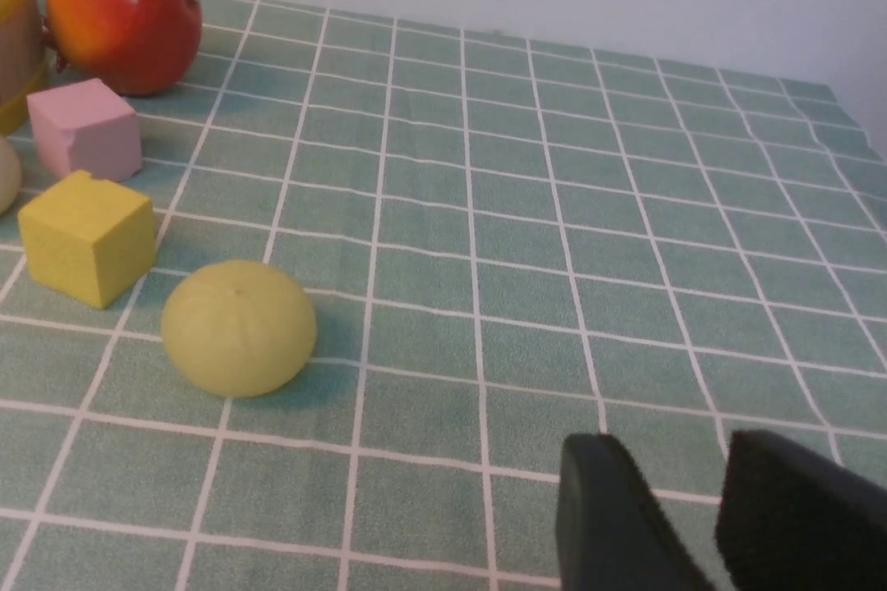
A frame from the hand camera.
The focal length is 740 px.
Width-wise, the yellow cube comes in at 2 inches.
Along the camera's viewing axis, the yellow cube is 11 inches out.
